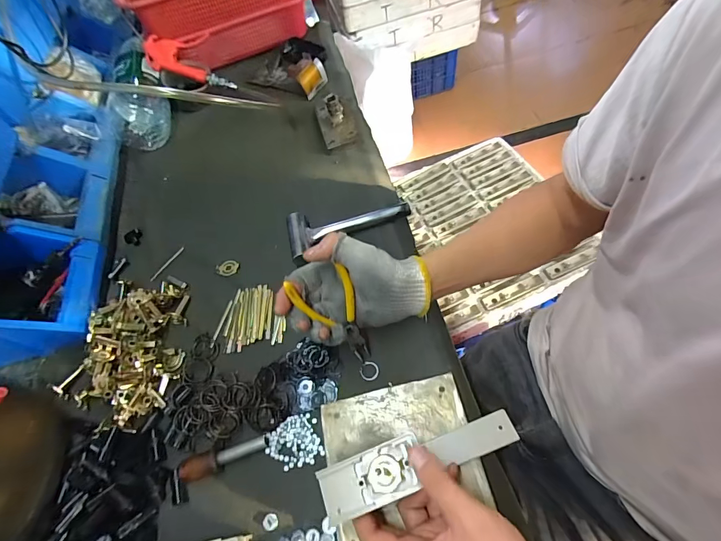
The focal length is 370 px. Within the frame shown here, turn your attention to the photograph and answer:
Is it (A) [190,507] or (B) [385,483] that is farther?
(A) [190,507]

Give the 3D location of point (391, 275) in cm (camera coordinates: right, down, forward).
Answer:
(3.1, 0.5, 36.1)

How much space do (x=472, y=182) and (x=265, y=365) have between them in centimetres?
83.2

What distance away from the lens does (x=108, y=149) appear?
67.5 centimetres

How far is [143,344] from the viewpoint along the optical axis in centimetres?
47.1

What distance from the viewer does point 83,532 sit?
0.382m

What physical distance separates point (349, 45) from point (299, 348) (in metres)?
1.140

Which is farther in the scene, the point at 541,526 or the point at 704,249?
the point at 541,526

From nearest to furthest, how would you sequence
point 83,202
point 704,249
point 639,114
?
point 704,249 → point 639,114 → point 83,202

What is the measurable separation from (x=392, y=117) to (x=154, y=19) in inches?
37.02

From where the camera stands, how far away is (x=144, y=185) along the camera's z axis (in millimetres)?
685

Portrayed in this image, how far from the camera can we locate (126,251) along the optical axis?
0.600 m

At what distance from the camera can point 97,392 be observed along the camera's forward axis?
17.99 inches

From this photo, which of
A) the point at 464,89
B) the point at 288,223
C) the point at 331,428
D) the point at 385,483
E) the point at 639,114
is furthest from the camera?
the point at 464,89

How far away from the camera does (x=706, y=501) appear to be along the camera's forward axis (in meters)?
0.319

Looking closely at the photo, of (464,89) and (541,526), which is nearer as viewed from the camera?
(541,526)

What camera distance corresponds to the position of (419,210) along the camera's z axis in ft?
3.380

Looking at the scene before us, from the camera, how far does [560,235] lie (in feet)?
1.418

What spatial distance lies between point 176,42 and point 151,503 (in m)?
0.769

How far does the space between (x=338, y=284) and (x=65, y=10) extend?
933 mm

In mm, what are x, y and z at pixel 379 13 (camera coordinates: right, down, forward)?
(71, -956, 1358)

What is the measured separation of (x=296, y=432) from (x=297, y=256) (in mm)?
222

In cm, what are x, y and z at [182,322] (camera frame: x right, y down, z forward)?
(-24.7, 7.3, 50.8)
